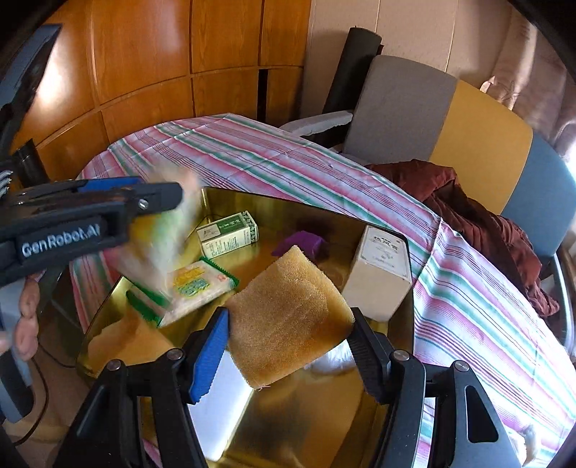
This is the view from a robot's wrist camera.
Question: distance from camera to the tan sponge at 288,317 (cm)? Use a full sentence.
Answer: The distance between the lens and the tan sponge at 288,317 is 10.7 centimeters.

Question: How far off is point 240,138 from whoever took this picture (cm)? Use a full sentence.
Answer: In this image, the depth of point 240,138 is roughly 50.2 centimeters.

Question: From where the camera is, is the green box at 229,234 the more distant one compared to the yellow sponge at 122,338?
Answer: Yes

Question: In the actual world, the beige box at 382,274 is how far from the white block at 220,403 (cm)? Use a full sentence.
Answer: The straight-line distance between the beige box at 382,274 and the white block at 220,403 is 16.5 centimeters.

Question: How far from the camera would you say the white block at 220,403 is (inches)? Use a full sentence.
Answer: The estimated depth of the white block at 220,403 from the camera is 5.5 inches.

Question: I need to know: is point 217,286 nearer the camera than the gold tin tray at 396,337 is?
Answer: No

